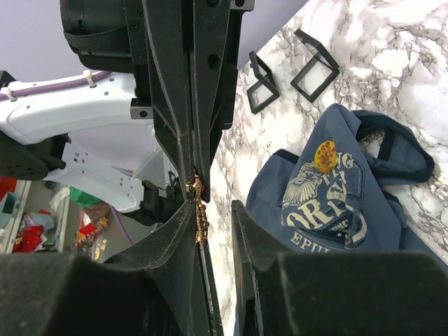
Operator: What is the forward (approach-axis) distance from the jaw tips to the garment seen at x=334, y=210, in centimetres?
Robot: About 9.9 centimetres, forward only.
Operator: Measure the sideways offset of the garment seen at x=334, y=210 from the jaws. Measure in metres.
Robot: For the garment seen at x=334, y=210: 0.143 metres right.
